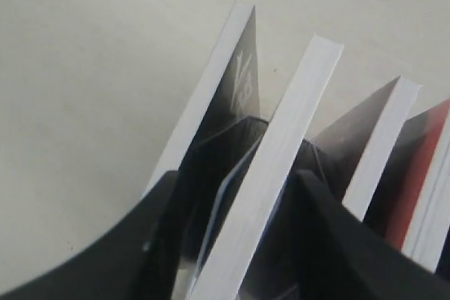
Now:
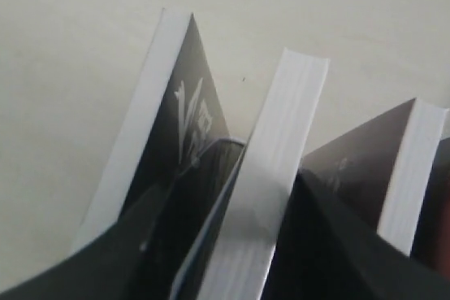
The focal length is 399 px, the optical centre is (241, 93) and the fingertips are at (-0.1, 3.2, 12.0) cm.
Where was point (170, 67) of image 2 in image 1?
[236, 39]
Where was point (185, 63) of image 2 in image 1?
[245, 39]
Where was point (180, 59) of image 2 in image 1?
[243, 36]
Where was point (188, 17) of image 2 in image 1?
[251, 7]
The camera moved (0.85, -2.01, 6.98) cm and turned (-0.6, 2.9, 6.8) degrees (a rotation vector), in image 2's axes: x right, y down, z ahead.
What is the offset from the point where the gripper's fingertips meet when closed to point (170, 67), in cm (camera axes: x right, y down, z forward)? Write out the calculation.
Match in image 1: (236, 39)
Lens distortion: small
Corrected for the turn = (236, 39) rotated by (0.6, -2.9, -6.8) degrees = (209, 37)
Parallax in x = 209 − 170 = 39 px
Pixels from centre = 209 − 241 = -32 px
Depth = (focal length × move right − pixels from centre × move ahead) ÷ parallax = (399 × 0.85 − (-32) × 6.98) ÷ 39 = (339.15 − (-223.36)) ÷ 39 = 562.51 ÷ 39 = 14.4 cm
Right of the camera = (x − centre x) × depth ÷ focal length = (170 − 241) × 14.4 ÷ 399 = -2.6 cm
Down from the camera = (y − centre y) × depth ÷ focal length = (67 − 93) × 14.4 ÷ 399 = -0.9 cm
Offset = (right, down, depth) − fingertips = (-2.6, -0.9, 14.4) − (-0.1, 3.2, 12.0) = (-2.5, -4.1, 2.4) cm
Would closing now pinch that exact spot? no
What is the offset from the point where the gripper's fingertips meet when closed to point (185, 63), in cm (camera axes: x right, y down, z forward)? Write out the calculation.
Match in image 1: (245, 39)
Lens distortion: small
Corrected for the turn = (245, 39) rotated by (0.6, -2.9, -6.8) degrees = (218, 36)
Parallax in x = 218 − 185 = 33 px
Pixels from centre = 218 − 241 = -23 px
Depth = (focal length × move right − pixels from centre × move ahead) ÷ parallax = (399 × 0.85 − (-23) × 6.98) ÷ 33 = (339.15 − (-160.54)) ÷ 33 = 499.69 ÷ 33 = 15.1 cm
Right of the camera = (x − centre x) × depth ÷ focal length = (185 − 241) × 15.1 ÷ 399 = -2.1 cm
Down from the camera = (y − centre y) × depth ÷ focal length = (63 − 93) × 15.1 ÷ 399 = -1.1 cm
Offset = (right, down, depth) − fingertips = (-2.1, -1.1, 15.1) − (-0.1, 3.2, 12.0) = (-2.0, -4.3, 3.1) cm
Would closing now pinch that exact spot? no
